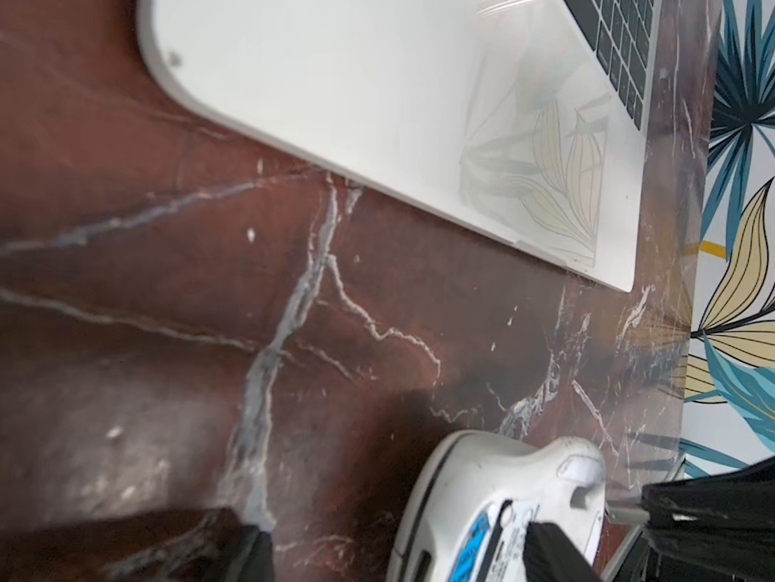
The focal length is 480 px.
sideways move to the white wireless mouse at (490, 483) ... Right by 0.9 in.
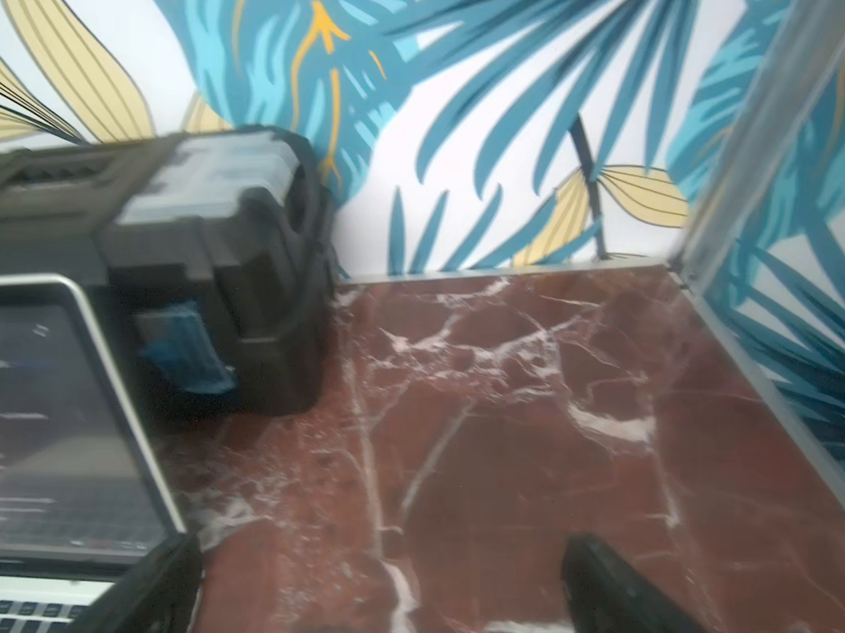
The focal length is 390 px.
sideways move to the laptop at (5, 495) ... Left by 9.6 in.
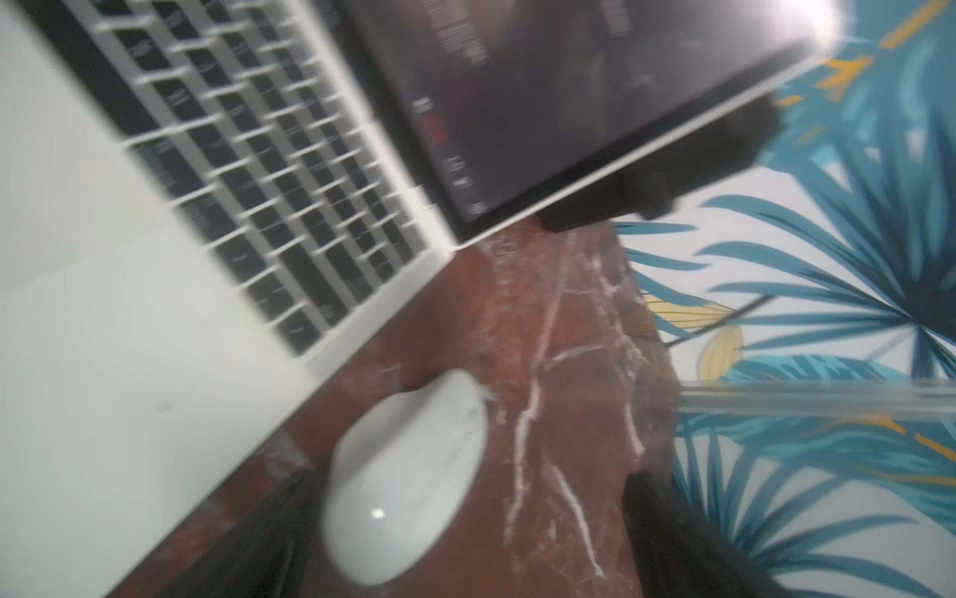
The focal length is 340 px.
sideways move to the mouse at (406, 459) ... Left by 1.3 in.
